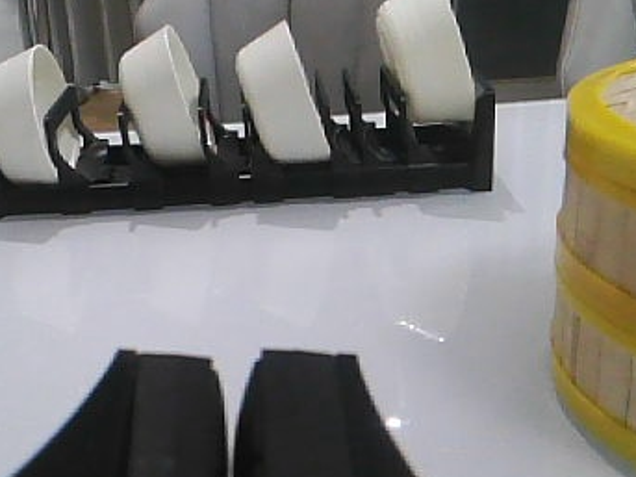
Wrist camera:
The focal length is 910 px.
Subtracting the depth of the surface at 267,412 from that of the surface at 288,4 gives 141.6 centimetres.
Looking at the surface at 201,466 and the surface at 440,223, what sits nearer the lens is the surface at 201,466.
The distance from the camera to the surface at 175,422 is 10.1 centimetres.
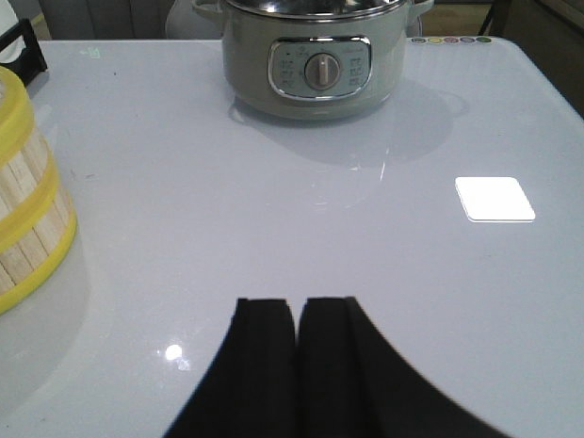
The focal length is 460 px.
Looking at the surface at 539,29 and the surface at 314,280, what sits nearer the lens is the surface at 314,280.
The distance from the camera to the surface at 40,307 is 39.4 centimetres.
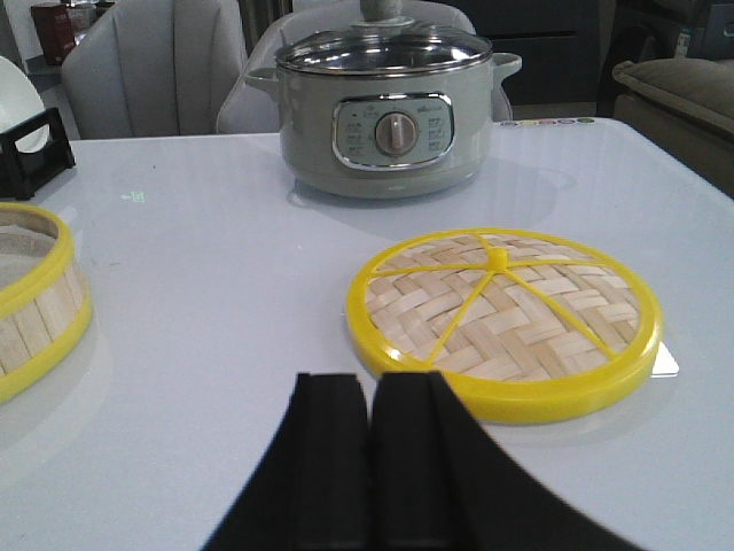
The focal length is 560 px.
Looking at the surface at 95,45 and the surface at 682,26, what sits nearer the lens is the surface at 95,45.
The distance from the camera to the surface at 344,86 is 53.8 centimetres.
